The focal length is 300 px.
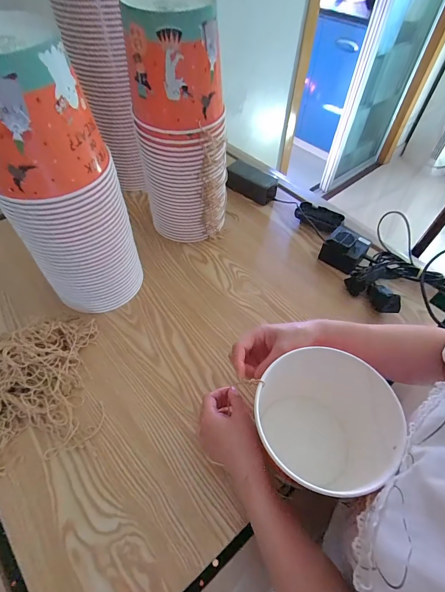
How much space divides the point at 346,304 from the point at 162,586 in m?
0.519

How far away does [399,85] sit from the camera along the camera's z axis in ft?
6.690

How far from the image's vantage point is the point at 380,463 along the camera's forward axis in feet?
1.355

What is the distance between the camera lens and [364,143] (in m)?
2.239

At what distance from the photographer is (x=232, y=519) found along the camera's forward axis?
36.2 centimetres

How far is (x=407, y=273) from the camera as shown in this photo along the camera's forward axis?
62.2 centimetres

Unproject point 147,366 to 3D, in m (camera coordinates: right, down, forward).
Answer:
(-0.126, 0.124, 0.497)

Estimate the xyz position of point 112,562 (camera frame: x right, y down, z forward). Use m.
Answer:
(-0.133, 0.325, 0.331)

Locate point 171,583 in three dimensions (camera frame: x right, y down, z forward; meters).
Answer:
(-0.060, 0.340, 0.318)

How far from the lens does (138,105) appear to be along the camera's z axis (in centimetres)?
52.4

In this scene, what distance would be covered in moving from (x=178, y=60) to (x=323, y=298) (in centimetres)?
44.4

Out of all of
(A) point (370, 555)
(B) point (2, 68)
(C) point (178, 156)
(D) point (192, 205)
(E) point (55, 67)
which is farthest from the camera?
(D) point (192, 205)

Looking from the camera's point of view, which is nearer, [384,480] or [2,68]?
[384,480]

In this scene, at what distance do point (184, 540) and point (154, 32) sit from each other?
0.656m

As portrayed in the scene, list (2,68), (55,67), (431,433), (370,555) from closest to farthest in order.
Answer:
(370,555)
(431,433)
(2,68)
(55,67)

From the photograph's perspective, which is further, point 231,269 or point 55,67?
point 231,269

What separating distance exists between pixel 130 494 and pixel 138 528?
1.59 inches

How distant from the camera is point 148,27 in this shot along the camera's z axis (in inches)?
17.27

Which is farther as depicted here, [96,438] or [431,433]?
[96,438]

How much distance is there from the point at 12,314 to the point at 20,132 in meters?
0.362

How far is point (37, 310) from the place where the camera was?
584 millimetres

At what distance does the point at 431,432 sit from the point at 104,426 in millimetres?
413

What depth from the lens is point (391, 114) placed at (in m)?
2.176
